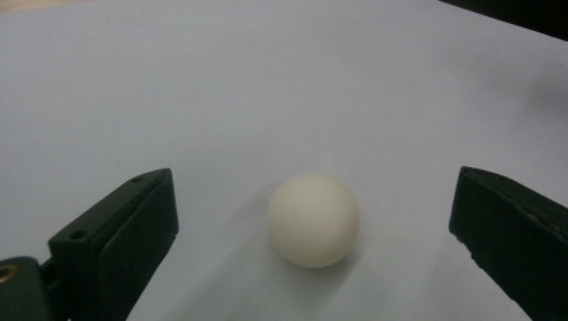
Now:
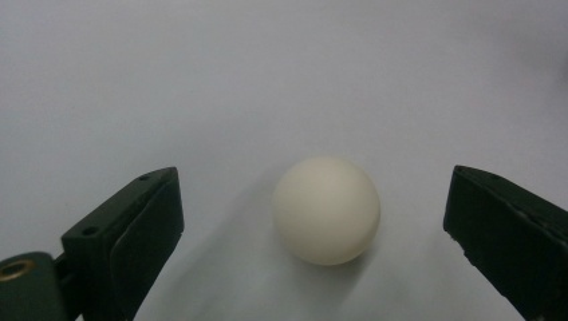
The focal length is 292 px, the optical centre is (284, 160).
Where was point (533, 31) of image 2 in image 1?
[503, 61]
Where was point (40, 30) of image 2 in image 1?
[60, 64]
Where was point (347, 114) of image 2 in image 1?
[334, 136]
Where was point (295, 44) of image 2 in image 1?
[287, 75]
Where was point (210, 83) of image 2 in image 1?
[211, 110]
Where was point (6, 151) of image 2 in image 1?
[30, 171]
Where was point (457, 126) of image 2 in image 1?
[434, 146]
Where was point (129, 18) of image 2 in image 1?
[138, 52]
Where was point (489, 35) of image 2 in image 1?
[464, 65]
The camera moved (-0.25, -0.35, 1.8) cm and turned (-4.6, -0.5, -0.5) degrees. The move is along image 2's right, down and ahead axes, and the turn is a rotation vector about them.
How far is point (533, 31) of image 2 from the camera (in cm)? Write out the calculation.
Match in image 1: (503, 61)
Lens distortion: small
With the camera's turn undone = (503, 61) rotated by (4.6, 0.5, 0.5) degrees = (515, 35)
Shift in x = 515 - 533 = -18 px
Pixels from centre = 515 - 284 = 231 px
Depth = (focal length * move right - pixels from centre * move ahead) / shift = (292 * (-0.25) - 231 * 1.8) / (-18) = (-73 - 415.8) / (-18) = -488.8 / (-18) = 27.2 cm
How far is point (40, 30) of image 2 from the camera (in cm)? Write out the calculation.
Match in image 1: (60, 64)
Lens distortion: small
With the camera's turn undone = (60, 64) rotated by (4.6, 0.5, 0.5) degrees = (58, 36)
Shift in x = 58 - 40 = 18 px
Pixels from centre = 58 - 284 = -226 px
Depth = (focal length * move right - pixels from centre * move ahead) / shift = (292 * (-0.25) - (-226) * 1.8) / 18 = (-73 - (-406.8)) / 18 = 333.8 / 18 = 18.5 cm
